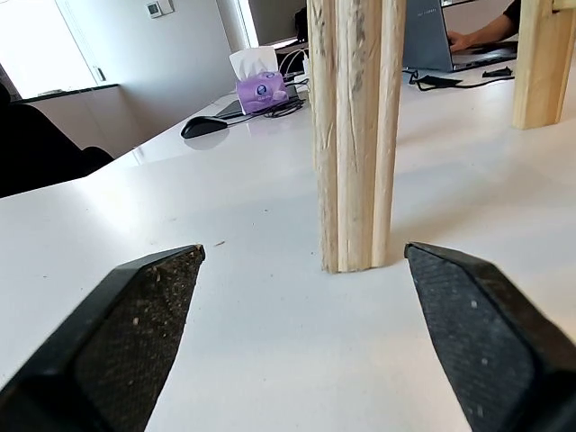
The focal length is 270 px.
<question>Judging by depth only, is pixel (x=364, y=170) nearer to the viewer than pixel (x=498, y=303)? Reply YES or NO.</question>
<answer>NO</answer>
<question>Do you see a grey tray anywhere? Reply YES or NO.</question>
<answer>NO</answer>
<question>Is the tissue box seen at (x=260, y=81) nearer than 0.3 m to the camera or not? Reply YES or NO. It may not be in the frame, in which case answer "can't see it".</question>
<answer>NO</answer>
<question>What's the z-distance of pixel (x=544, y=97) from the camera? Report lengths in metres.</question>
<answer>0.282 m</answer>
